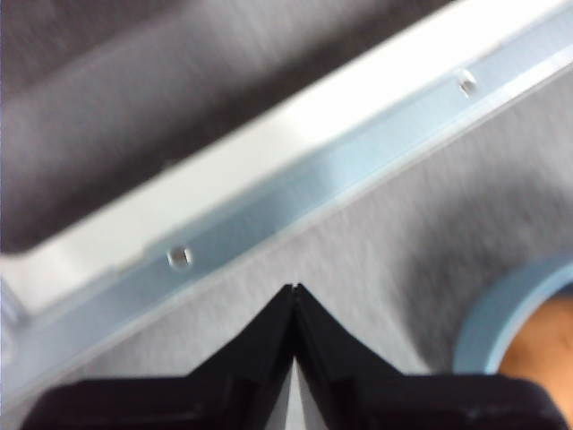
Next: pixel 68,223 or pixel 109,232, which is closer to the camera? pixel 109,232
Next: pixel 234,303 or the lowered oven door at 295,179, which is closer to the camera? lowered oven door at 295,179
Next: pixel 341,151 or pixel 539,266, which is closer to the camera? pixel 341,151
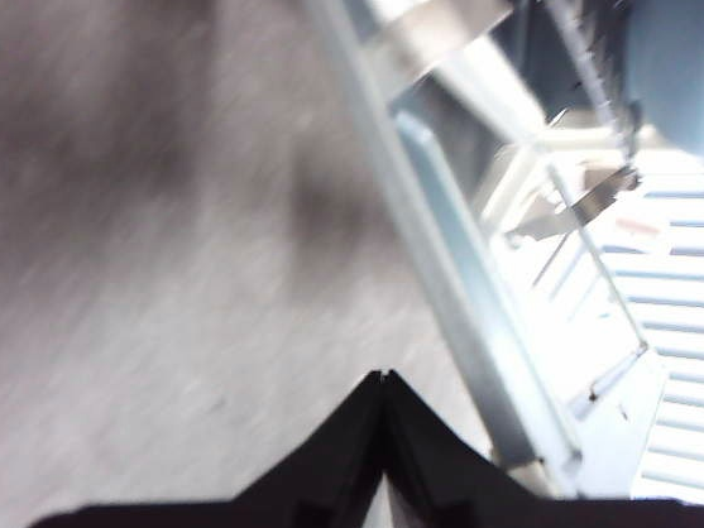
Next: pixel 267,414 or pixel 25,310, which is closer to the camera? pixel 25,310
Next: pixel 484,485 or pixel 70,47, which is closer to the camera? pixel 484,485
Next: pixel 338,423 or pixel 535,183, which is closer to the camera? pixel 338,423
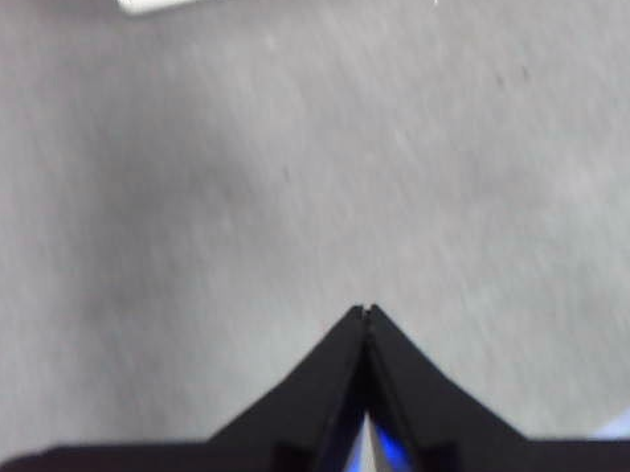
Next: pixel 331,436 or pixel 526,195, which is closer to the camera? pixel 331,436
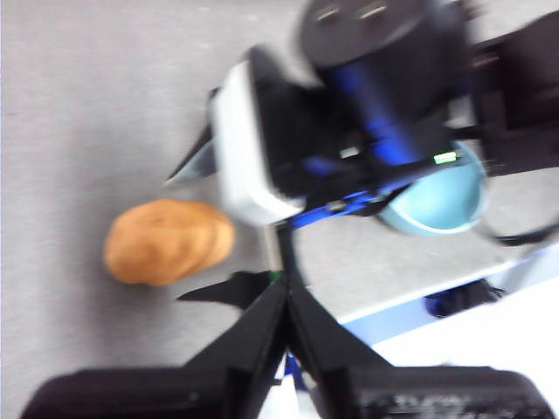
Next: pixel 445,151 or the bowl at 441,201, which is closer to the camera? pixel 445,151
